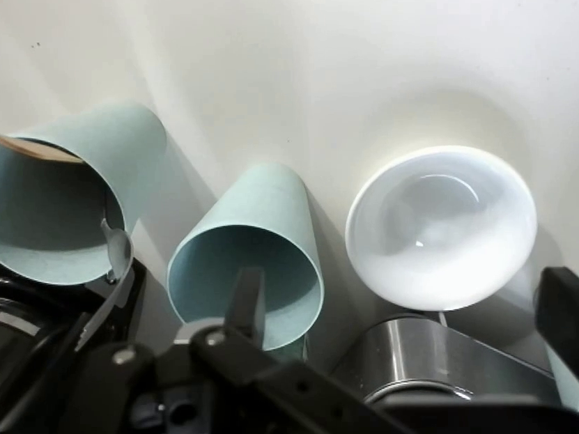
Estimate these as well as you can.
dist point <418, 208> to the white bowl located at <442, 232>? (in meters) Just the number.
0.029
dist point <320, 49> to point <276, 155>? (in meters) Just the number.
0.083
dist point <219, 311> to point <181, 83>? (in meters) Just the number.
0.164
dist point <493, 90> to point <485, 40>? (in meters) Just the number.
0.035
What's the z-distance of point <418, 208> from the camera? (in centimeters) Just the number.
38.9
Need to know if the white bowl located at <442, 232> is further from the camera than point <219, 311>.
Yes
